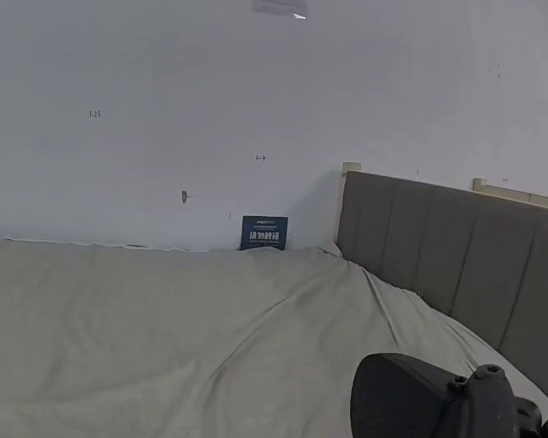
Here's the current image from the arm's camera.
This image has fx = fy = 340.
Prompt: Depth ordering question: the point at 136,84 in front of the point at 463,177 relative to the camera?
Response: yes

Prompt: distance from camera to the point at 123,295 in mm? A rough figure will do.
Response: 699 mm

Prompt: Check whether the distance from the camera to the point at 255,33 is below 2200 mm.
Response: yes

